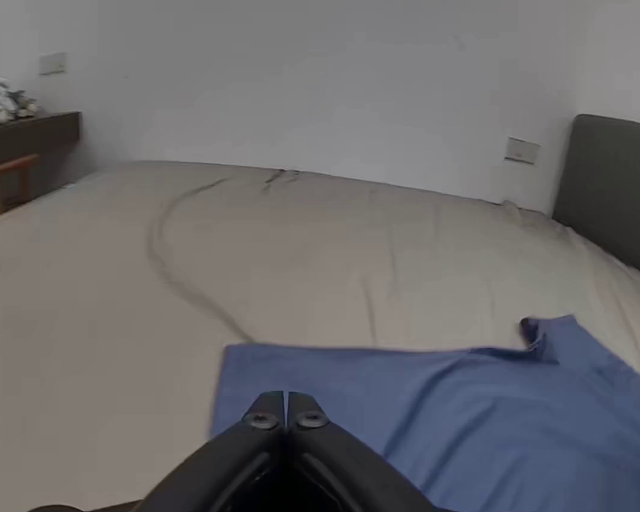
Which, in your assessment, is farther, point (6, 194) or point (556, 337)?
point (6, 194)

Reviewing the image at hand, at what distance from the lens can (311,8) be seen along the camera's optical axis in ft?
3.49

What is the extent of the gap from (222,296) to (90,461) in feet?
1.05

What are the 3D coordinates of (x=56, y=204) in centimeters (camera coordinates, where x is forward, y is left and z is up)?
(76.5, 74.4, 14.3)

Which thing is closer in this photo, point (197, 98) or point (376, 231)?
point (376, 231)

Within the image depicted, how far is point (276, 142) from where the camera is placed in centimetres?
129.5

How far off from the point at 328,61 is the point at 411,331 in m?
1.08

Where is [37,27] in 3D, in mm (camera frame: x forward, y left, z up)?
(980, 1316, 1092)

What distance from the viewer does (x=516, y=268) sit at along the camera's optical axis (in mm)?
768

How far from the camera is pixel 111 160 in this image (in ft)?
4.26

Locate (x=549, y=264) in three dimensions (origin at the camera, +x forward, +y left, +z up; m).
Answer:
(0.820, -0.642, -0.029)

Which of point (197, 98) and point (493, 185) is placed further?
point (493, 185)

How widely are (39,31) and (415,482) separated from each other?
203.3cm

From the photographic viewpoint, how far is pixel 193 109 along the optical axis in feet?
4.01

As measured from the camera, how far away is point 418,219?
0.99m

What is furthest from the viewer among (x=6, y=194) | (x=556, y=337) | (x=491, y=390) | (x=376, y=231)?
(x=6, y=194)

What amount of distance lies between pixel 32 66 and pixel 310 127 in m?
1.41

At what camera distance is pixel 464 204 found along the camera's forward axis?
126.9cm

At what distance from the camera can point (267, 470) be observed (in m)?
0.08

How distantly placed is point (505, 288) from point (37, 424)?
0.82m

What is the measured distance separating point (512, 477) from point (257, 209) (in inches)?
31.81

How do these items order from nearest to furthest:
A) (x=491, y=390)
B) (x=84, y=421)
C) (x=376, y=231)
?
(x=84, y=421), (x=491, y=390), (x=376, y=231)

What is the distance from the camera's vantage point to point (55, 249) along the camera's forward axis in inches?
22.01
